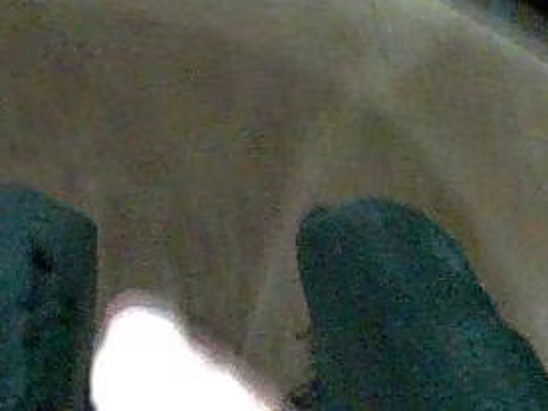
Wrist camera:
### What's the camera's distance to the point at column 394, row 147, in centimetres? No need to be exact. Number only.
33

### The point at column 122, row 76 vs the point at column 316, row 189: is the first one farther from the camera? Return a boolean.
true

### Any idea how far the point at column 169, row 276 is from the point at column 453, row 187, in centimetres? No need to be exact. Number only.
15

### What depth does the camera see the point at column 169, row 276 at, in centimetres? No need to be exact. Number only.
40

